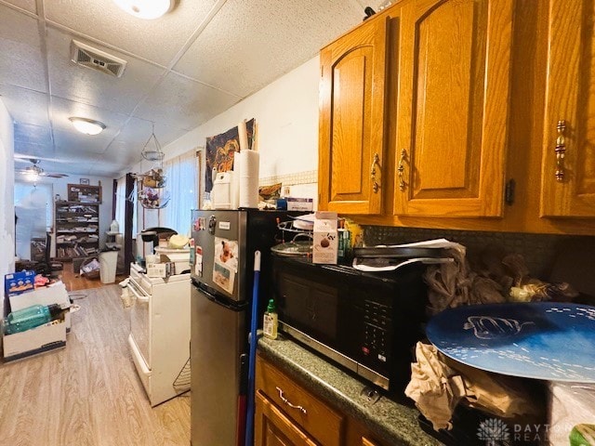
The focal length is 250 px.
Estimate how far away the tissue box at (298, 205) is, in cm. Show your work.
Edges: (286, 204), (314, 204)
Physical size ~ 15.7 cm
Apparent size = 314 - 286 = 28 px
Distance = focal length * physical size / apparent size = 250 * 15.7 / 28 = 140.2 cm
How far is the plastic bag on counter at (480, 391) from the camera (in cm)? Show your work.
Edges: (411, 367), (538, 416)
Physical size ~ 29.8 cm
Apparent size = sqrt((538 - 411)**2 + (416 - 367)**2) = 136 px
Distance = focal length * physical size / apparent size = 250 * 29.8 / 136 = 54.8 cm
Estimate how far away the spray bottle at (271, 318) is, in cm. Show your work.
Edges: (271, 298), (269, 338)
Physical size ~ 17.1 cm
Apparent size = sqrt((271 - 269)**2 + (338 - 298)**2) = 40 px
Distance = focal length * physical size / apparent size = 250 * 17.1 / 40 = 106.9 cm
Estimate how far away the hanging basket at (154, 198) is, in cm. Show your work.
Edges: (138, 197), (170, 197)
Physical size ~ 37.2 cm
Apparent size = 170 - 138 = 32 px
Distance = focal length * physical size / apparent size = 250 * 37.2 / 32 = 290.6 cm
